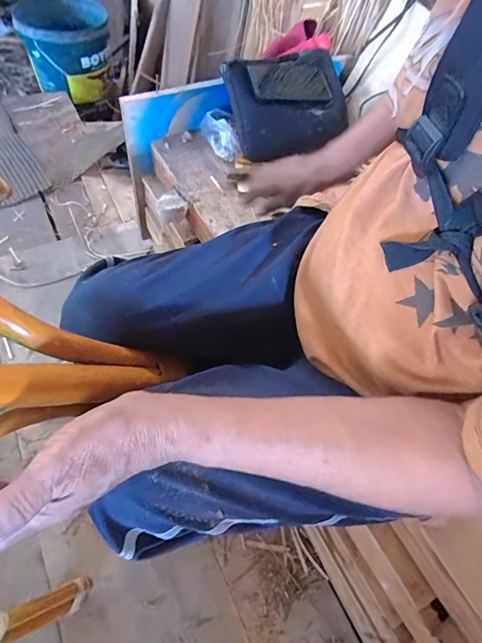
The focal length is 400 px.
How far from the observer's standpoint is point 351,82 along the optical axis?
0.848m

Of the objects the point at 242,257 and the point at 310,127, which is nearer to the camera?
the point at 242,257

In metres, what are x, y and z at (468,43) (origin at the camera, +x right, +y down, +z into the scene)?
(0.126, -0.154, 0.219)

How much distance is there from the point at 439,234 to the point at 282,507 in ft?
0.775

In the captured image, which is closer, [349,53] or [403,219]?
[403,219]

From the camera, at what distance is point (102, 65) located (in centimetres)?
144.3

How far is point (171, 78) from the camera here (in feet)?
4.599

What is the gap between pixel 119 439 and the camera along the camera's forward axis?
0.227 metres

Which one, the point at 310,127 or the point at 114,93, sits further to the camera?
the point at 114,93

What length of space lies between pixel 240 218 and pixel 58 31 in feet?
3.771

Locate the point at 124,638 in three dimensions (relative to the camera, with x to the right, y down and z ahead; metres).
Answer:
(-0.172, 0.468, 0.584)

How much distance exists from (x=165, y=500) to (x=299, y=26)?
0.922m

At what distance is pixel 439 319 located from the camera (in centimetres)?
27.7

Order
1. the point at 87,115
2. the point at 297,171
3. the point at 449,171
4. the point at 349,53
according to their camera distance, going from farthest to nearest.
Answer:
the point at 87,115 > the point at 349,53 > the point at 297,171 > the point at 449,171

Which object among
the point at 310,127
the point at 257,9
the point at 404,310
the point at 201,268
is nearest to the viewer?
the point at 404,310

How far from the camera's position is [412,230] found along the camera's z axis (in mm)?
296

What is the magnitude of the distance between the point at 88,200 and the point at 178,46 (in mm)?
645

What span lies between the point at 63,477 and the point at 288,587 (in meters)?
0.572

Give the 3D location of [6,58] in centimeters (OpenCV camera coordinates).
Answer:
(-104.3, -116.6, 175.7)

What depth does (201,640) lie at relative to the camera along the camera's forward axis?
591 mm

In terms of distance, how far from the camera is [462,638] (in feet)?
1.440

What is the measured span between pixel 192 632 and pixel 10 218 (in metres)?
1.017

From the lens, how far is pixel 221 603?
2.039ft
